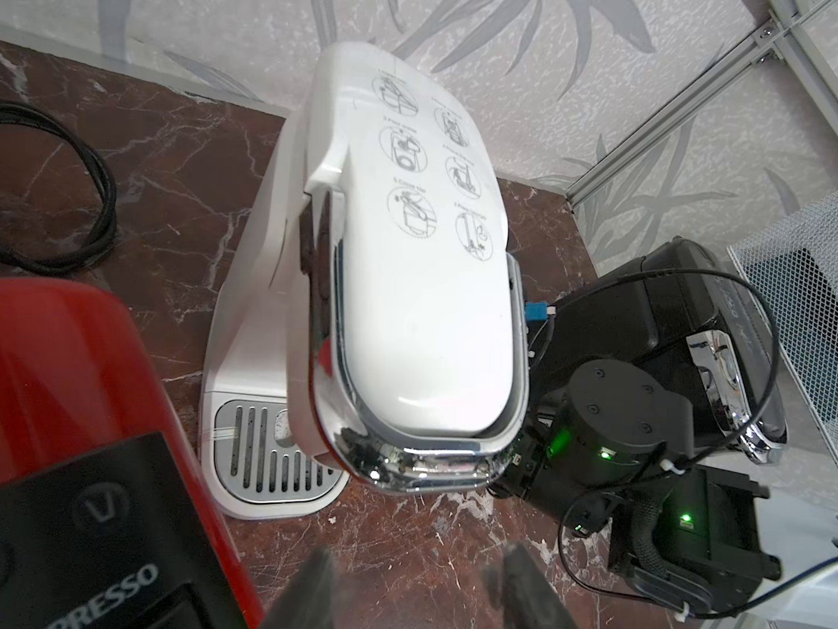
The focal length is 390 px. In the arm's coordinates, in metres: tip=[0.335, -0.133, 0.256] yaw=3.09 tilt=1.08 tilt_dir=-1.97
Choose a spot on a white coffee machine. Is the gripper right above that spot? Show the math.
White coffee machine: pixel (365, 373)
Where the gripper would land: (231, 572)
Error right in the image ~ -0.009 m, ignoring height (the point only appears right of the landing spot because of the viewpoint)
Error up in the image ~ 0.055 m
Image right, in the arm's axes = (cos(yaw), sin(yaw)) = (cos(3.09), sin(3.09)) = (-0.999, 0.052)
Image up, in the arm's axes = (-sin(yaw), cos(yaw)) = (-0.052, -0.999)
Move = error right * image right + error up * image up = -0.009 * (-0.999, 0.052) + 0.055 * (-0.052, -0.999) = (0.006, -0.055) m
Target = tip + move = (0.335, -0.133) + (0.006, -0.055) = (0.341, -0.188) m
Length of the move = sqrt(0.006**2 + (-0.055)**2) = 0.055 m
Lined up (within 0.02 m)? 0.055 >= 0.02, so no
